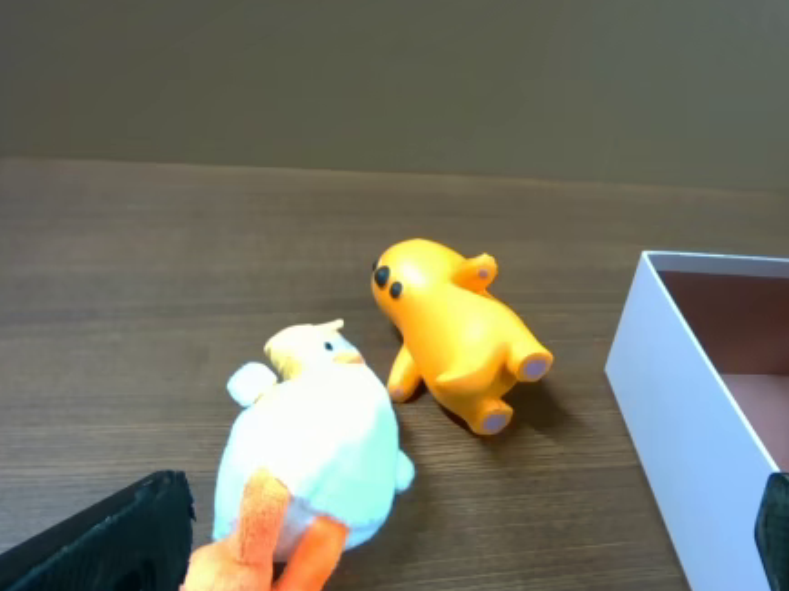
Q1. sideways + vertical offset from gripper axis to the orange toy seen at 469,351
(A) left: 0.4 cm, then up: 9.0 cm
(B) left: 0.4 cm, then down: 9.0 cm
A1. (B) left: 0.4 cm, then down: 9.0 cm

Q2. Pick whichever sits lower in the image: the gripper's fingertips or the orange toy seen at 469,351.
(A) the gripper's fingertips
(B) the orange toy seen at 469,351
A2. (A) the gripper's fingertips

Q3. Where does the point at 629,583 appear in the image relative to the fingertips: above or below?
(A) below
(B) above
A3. (A) below

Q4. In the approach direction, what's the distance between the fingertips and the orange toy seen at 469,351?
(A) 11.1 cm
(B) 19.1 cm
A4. (B) 19.1 cm

